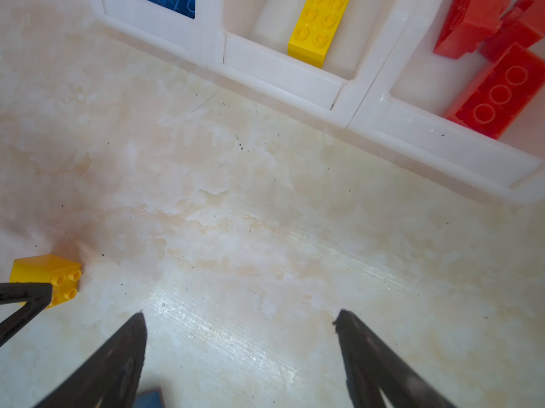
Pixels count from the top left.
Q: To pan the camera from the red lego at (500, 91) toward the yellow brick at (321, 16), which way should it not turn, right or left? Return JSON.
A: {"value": "right"}
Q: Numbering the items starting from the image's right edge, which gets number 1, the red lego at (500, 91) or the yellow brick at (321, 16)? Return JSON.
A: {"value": "the red lego"}
